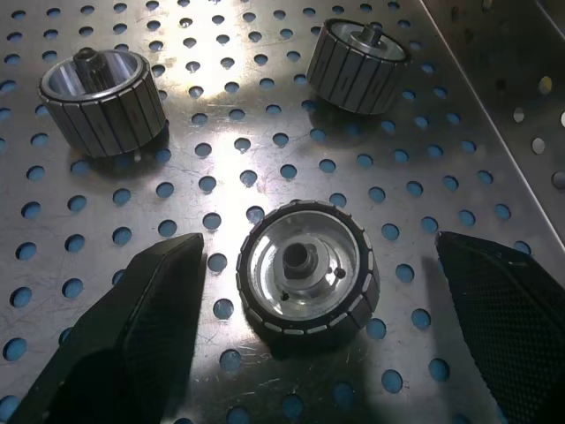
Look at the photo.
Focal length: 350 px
Of the spot at pixel <280, 120> and the spot at pixel <461, 375>, the more remote from the camera is the spot at pixel <280, 120>.
Of the spot at pixel <395, 20> and the spot at pixel <420, 177>, the more remote from the camera is the spot at pixel <395, 20>.
Measured from the camera, the spot at pixel <57, 244> is one hundred thirteen millimetres away.
The distance from the camera to the spot at pixel <337, 363> comes out to one hundred one millimetres.
From where the picture was taken, the spot at pixel <23, 384> is about ninety-five millimetres away.
